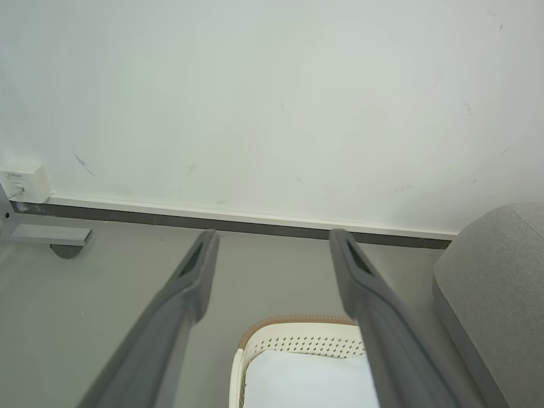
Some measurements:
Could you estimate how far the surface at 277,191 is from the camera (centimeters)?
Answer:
76.1 cm
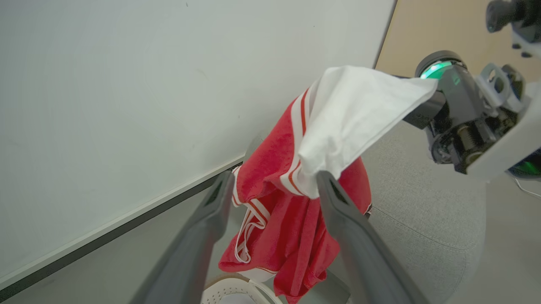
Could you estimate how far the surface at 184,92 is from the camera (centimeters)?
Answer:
59.1 cm
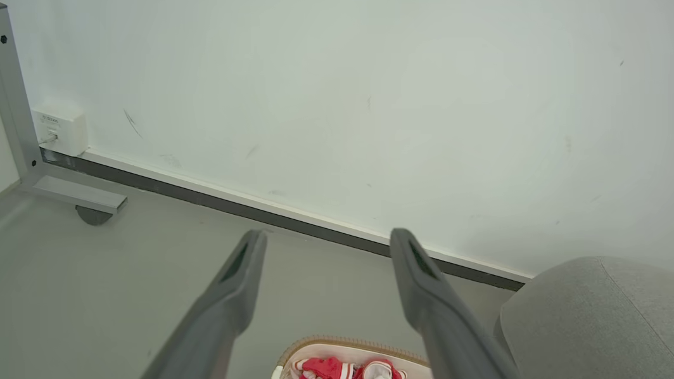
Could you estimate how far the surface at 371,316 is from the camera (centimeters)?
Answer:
68.0 cm
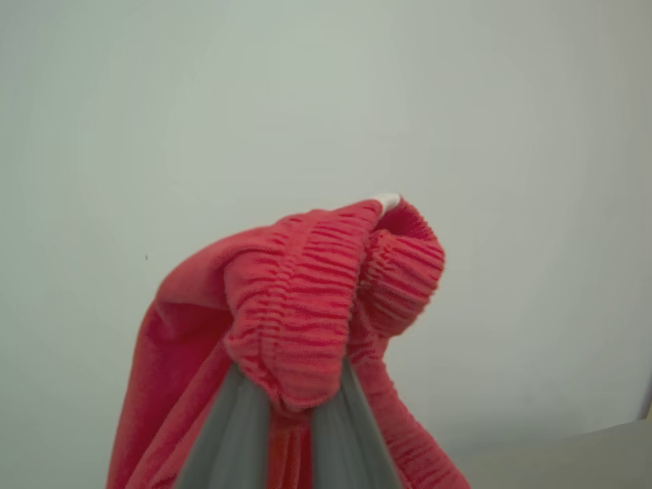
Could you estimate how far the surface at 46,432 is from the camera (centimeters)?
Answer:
48.5 cm
